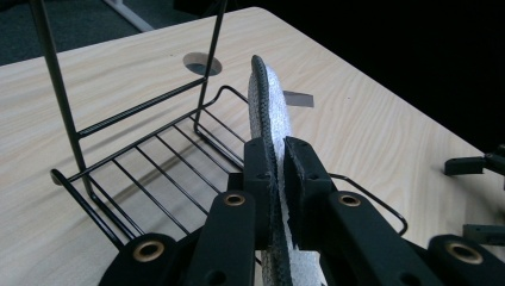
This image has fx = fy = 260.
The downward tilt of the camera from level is 46 deg.
